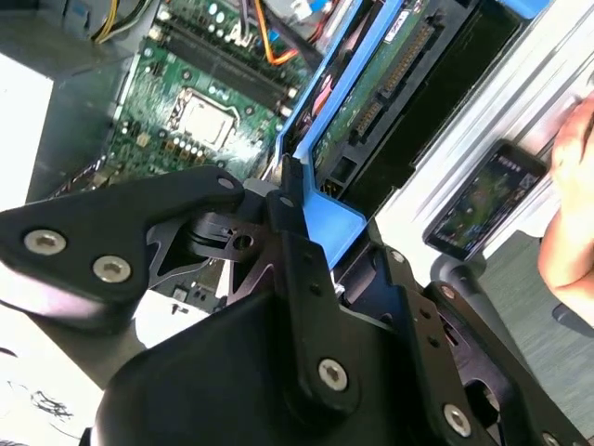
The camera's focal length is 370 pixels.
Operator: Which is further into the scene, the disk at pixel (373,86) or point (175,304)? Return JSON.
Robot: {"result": "point (175,304)"}
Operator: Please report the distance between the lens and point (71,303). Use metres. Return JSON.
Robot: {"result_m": 0.06}
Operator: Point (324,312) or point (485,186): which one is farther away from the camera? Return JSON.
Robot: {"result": "point (485,186)"}
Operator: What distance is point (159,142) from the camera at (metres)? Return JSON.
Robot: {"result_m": 0.43}
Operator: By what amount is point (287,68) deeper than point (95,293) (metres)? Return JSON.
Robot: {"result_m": 0.33}
